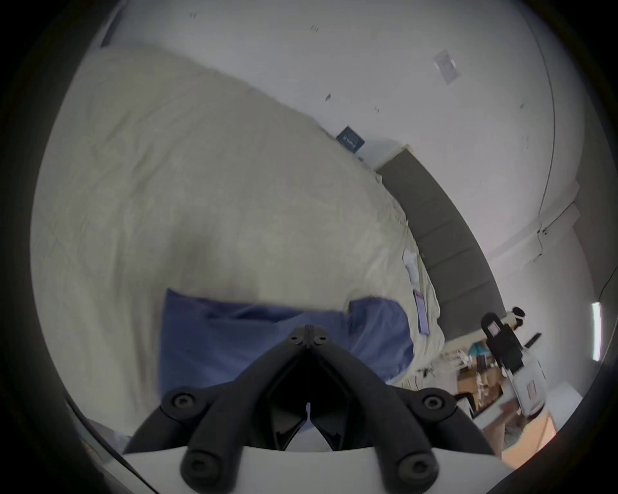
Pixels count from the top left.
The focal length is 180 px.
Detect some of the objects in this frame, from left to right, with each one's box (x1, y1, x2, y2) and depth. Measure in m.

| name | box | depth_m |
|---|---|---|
| blue folded cloth | [159, 290, 414, 396] | 0.139 |
| dark blue box | [336, 126, 365, 153] | 1.025 |
| gray bed headboard | [377, 149, 506, 341] | 0.545 |
| purple smartphone | [414, 290, 429, 336] | 0.500 |

